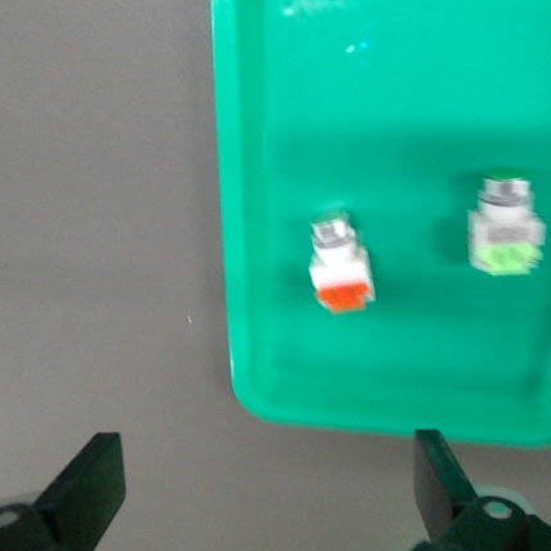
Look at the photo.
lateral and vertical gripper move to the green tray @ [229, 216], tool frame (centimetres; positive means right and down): [-3.7, -8.6]
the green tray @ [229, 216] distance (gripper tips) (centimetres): 19.2
